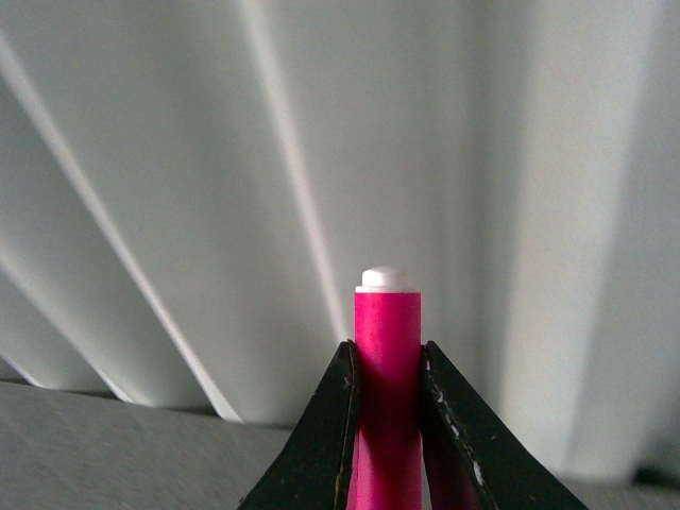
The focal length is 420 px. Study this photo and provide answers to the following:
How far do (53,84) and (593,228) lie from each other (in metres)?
0.293

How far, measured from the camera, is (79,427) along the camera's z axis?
47.5cm

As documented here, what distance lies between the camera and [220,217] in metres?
0.311

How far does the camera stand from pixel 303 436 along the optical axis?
0.223 ft

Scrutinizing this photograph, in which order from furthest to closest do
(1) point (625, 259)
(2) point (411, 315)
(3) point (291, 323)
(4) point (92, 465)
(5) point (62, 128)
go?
(4) point (92, 465) > (3) point (291, 323) > (5) point (62, 128) > (1) point (625, 259) > (2) point (411, 315)

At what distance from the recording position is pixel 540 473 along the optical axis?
0.201 ft

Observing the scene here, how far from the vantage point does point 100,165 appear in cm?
25.8

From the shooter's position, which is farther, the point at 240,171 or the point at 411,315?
the point at 240,171

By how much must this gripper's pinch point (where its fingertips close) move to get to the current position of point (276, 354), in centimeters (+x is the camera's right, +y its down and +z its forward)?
(-6.9, 6.8, 30.7)

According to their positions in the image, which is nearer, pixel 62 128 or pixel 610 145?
pixel 610 145

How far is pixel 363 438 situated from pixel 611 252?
0.175 m

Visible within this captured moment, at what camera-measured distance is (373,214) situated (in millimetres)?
245

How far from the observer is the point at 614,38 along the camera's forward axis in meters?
0.154

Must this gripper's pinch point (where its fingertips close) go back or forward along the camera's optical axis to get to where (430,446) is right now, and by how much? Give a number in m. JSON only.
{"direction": "back", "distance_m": 0.028}

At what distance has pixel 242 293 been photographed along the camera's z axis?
355mm

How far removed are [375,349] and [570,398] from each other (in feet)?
0.844

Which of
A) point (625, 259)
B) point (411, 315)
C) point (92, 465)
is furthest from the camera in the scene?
point (92, 465)

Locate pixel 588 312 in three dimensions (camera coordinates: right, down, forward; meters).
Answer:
(0.137, 0.029, 0.233)

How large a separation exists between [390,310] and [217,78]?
0.733 ft

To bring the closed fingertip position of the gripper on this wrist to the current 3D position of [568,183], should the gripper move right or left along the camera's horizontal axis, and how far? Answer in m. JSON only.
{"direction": "right", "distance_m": 0.100}

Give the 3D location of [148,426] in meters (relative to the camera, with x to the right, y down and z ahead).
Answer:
(-0.212, 0.184, 0.463)

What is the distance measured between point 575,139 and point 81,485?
51.3 cm

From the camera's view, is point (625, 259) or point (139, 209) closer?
point (625, 259)

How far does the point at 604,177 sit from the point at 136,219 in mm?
272

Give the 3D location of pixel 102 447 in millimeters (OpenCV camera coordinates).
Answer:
(-256, 202, 450)

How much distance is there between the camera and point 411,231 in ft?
0.863

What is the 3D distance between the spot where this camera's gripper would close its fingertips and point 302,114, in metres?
0.140
